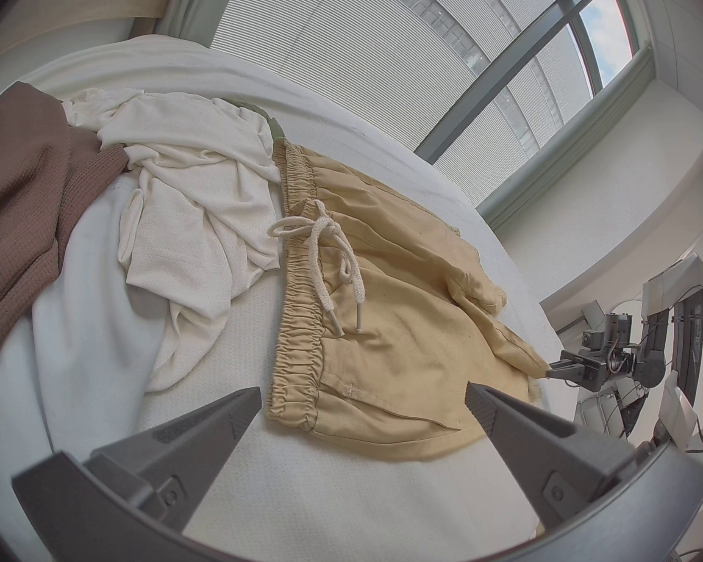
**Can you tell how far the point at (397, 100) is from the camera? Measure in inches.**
approx. 39.2 inches

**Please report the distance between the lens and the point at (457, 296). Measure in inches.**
approx. 11.1 inches

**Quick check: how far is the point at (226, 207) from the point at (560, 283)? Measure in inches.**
approx. 84.5 inches

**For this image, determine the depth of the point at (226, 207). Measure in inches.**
approx. 5.3 inches

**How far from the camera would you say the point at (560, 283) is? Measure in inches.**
approx. 52.8 inches

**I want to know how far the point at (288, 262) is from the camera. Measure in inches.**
approx. 6.7 inches

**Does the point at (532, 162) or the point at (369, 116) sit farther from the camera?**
the point at (532, 162)

